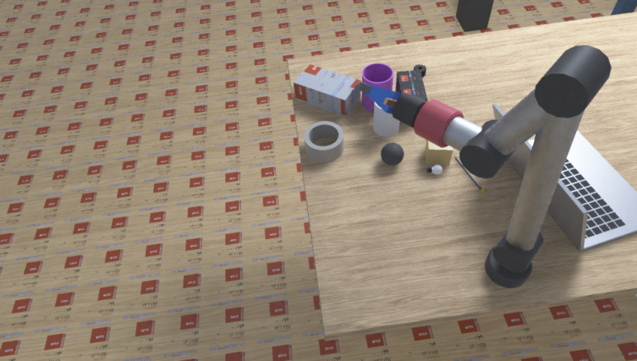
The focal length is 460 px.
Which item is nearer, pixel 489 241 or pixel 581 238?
pixel 581 238

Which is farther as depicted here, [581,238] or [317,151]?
[317,151]

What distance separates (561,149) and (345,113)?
67.4cm

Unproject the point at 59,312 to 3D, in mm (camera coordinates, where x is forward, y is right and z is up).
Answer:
(1916, -1085, -553)

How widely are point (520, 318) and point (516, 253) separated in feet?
3.61

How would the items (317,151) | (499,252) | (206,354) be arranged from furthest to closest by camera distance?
(206,354) > (317,151) > (499,252)

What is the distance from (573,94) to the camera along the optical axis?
1.841 feet

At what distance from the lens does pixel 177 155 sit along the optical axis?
2.43m

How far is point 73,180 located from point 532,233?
2.27m

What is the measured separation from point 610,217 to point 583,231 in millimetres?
178

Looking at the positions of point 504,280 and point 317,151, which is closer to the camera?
point 504,280

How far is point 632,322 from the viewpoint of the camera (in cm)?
172.9

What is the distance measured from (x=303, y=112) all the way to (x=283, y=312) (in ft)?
3.04

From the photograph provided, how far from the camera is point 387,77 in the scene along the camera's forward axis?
4.102ft

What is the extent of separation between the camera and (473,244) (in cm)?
98.8

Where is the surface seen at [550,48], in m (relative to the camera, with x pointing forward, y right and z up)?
(1.378, 0.701, 0.398)

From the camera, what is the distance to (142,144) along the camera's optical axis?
2497mm

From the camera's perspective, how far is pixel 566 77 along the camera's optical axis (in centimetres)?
55.4

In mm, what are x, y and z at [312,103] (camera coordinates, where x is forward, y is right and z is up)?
(1287, -16, 217)

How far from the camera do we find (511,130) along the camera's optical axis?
0.66 metres

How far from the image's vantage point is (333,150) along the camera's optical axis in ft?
3.72

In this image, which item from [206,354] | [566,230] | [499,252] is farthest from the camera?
[206,354]

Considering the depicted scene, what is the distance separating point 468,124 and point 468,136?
24mm
